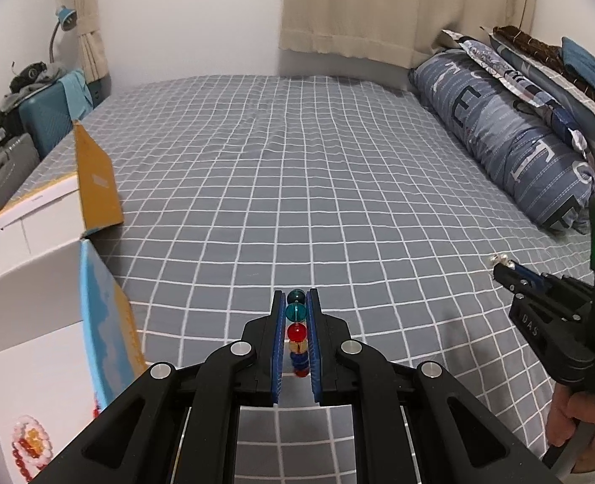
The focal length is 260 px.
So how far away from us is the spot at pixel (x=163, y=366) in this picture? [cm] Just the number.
6
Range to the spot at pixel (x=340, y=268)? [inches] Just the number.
14
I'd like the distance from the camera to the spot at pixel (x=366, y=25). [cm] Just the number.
68
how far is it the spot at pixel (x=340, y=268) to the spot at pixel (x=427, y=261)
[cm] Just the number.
14
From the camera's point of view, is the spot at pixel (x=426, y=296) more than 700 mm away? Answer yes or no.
No.
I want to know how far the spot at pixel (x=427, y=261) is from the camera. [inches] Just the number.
14
